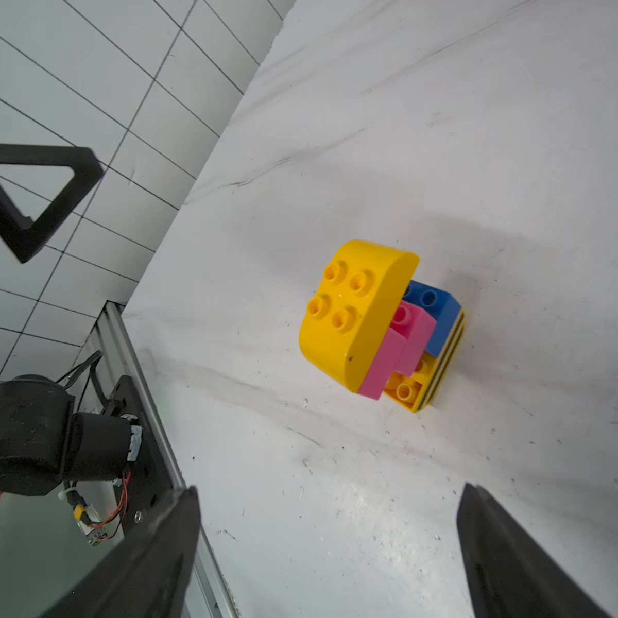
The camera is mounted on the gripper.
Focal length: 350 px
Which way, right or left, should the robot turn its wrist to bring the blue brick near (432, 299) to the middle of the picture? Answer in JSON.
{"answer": "right"}
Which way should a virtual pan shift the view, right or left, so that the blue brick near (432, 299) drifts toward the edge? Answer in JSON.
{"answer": "left"}
